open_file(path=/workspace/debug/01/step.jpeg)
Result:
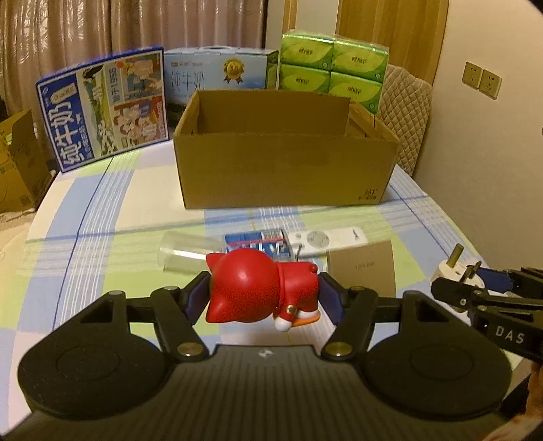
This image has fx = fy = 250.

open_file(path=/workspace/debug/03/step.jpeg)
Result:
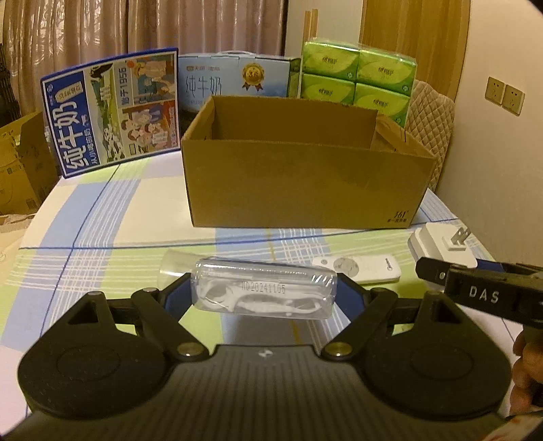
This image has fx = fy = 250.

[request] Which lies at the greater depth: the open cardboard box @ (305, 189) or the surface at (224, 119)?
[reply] the surface at (224, 119)
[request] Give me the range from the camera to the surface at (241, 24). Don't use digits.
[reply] one thousand fifty-seven millimetres
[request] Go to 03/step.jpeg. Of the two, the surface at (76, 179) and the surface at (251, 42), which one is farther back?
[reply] the surface at (251, 42)
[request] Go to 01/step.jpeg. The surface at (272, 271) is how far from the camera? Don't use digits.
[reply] one hundred thirty-one millimetres
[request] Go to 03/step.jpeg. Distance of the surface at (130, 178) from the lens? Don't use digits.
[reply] four hundred twenty-one millimetres
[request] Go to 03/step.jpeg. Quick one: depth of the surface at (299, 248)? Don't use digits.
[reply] three hundred twenty-two millimetres
